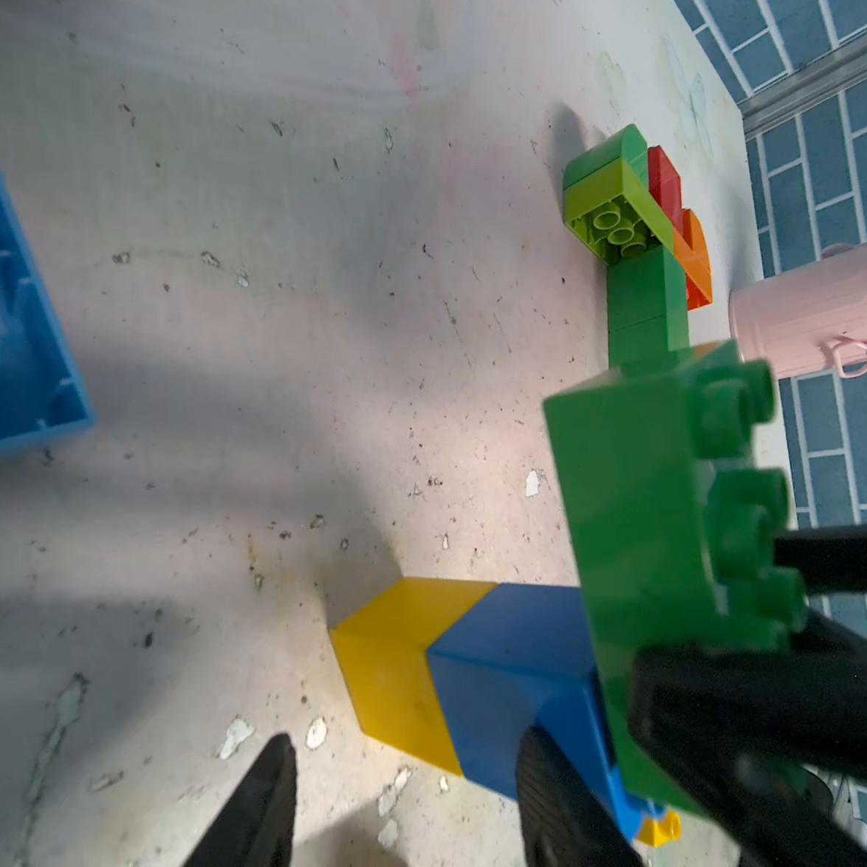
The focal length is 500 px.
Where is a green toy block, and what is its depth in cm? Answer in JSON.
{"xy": [624, 145], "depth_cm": 24.9}
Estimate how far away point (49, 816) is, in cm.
9.3
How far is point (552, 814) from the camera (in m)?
0.072
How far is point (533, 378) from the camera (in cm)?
22.4
